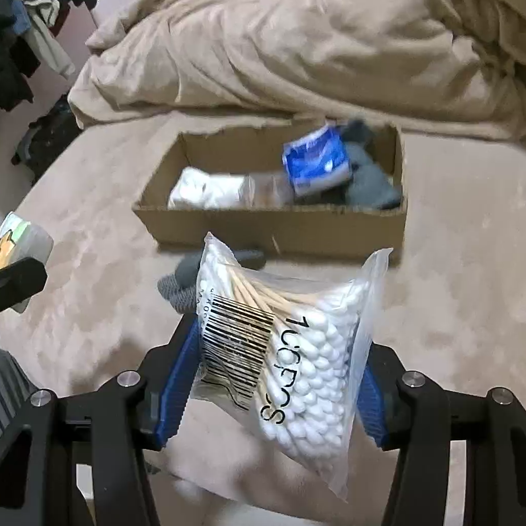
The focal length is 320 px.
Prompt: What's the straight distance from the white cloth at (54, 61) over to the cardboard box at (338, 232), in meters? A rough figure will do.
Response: 1.69 m

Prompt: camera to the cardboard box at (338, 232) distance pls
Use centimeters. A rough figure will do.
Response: 25 cm

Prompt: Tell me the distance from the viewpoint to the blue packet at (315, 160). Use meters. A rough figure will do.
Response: 0.27 m

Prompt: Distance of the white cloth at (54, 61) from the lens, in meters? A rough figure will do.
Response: 1.13 m

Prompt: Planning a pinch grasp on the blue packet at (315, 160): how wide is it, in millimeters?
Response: 57 mm

